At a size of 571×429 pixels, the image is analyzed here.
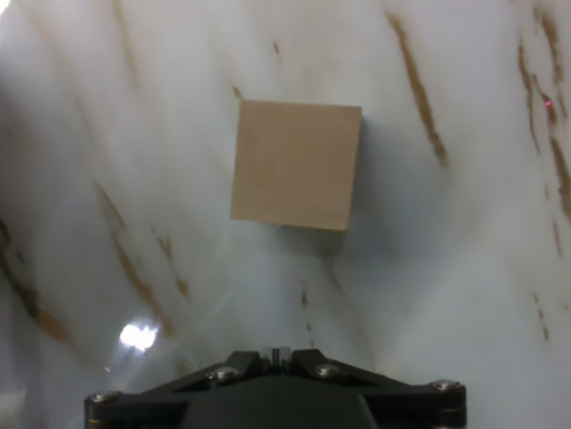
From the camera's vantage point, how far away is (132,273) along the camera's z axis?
338 millimetres

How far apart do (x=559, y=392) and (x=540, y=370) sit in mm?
17

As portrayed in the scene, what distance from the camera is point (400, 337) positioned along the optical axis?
0.318m

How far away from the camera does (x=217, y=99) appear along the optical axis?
1.047ft

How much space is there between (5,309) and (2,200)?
7.1 centimetres

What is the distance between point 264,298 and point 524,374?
0.510 ft

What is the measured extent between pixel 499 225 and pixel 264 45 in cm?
16.9

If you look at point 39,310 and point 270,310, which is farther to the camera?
point 39,310

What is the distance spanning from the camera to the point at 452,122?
11.85 inches

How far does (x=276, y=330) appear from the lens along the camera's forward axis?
328 mm

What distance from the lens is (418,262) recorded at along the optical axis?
0.311 m

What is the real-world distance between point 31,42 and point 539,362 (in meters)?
0.357

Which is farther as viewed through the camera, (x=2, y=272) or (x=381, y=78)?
(x=2, y=272)

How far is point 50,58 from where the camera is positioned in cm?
33.1

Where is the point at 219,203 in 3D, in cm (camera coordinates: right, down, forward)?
(-4.0, -0.7, 32.5)

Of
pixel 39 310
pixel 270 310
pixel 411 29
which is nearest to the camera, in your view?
pixel 411 29

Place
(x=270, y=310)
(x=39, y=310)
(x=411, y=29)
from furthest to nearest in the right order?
(x=39, y=310) → (x=270, y=310) → (x=411, y=29)

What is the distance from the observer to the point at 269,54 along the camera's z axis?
12.28 inches

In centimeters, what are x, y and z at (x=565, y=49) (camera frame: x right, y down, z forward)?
(15.0, -8.8, 28.9)

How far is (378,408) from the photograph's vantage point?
0.385 feet

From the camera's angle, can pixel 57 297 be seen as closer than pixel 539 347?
No

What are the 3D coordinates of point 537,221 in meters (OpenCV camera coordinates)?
(0.140, 0.004, 0.300)

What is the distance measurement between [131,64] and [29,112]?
7.3 centimetres
